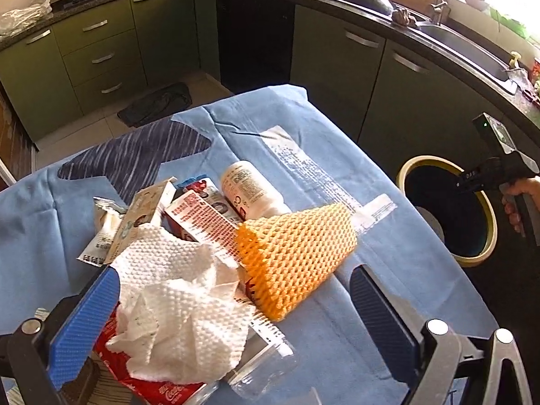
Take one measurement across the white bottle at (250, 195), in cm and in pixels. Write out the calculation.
Actual size ≈ 4.6 cm
Edge pixels: (234, 208), (269, 182)
Size in pixels = √((269 − 234)² + (208 − 182)²) = 44 px
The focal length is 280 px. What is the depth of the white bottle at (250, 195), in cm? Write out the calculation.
Distance from the camera = focal length × actual size / size in pixels = 280 × 4.6 / 44 = 29.3 cm
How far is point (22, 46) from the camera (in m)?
1.03
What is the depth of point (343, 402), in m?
0.19
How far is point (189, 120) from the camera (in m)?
0.40
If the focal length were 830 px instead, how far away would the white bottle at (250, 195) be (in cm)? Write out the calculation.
Distance from the camera = focal length × actual size / size in pixels = 830 × 4.6 / 44 = 86.8 cm
